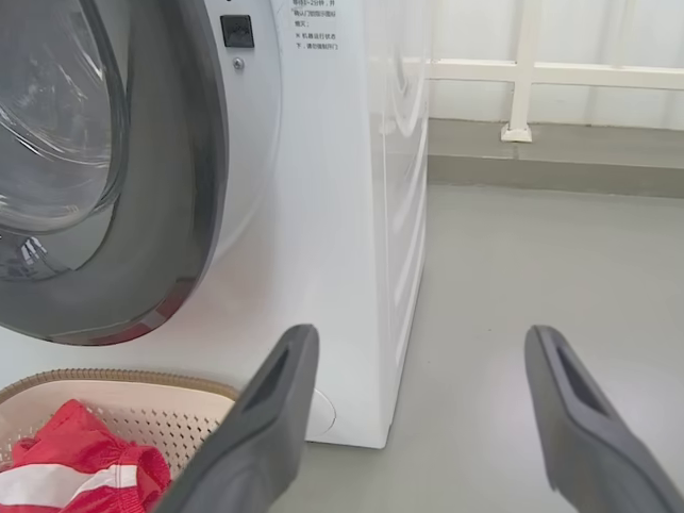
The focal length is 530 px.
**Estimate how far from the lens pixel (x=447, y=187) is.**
110.6 cm

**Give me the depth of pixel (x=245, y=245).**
44.4 cm

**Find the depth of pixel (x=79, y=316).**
46.4 cm

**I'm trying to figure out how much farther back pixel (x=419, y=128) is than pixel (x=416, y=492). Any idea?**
10.8 cm

